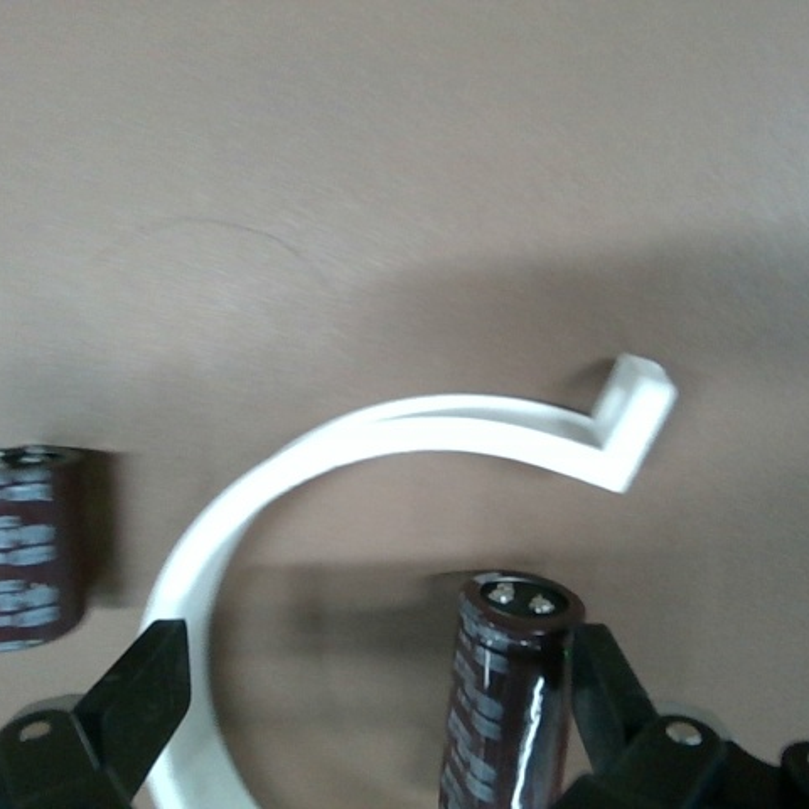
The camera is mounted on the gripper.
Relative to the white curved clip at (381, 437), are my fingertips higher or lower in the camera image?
lower
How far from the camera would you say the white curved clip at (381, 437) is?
approximately 5.6in
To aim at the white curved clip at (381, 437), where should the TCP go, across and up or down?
right by 0.1in and up by 2.3in
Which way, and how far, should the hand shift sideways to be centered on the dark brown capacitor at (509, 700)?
right by 1.2in
